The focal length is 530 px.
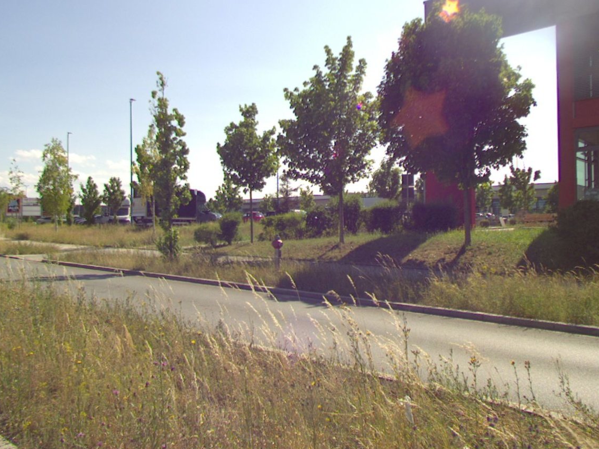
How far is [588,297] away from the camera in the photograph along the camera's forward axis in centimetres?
863

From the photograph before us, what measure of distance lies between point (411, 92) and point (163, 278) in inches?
347

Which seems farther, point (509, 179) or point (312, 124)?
point (509, 179)

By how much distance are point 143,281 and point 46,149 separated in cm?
2938

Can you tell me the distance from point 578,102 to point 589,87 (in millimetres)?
670

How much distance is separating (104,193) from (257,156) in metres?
26.2

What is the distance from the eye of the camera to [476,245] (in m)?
17.4

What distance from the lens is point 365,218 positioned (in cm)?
2638

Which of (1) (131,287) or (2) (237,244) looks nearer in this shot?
(1) (131,287)

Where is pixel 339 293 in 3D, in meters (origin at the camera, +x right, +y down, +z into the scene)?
(0.81, 1.37, 10.89)

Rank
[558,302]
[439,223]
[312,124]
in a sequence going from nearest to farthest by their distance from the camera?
[558,302]
[312,124]
[439,223]

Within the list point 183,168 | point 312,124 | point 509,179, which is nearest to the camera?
point 183,168

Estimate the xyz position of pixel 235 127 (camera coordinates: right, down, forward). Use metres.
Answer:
(-2.98, -4.35, 24.19)

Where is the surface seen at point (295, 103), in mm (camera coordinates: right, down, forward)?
(-185, -4752, 21083)

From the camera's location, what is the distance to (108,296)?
10.9 metres

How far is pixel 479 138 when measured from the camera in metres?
16.0

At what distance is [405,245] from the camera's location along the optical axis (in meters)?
19.2

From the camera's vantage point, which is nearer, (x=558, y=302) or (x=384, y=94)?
(x=558, y=302)

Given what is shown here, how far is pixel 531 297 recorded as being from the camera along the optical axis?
28.2 ft

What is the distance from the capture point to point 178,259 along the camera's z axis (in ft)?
49.6

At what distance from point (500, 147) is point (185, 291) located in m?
9.99

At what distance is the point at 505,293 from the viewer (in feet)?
28.9

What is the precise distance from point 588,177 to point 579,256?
1405cm
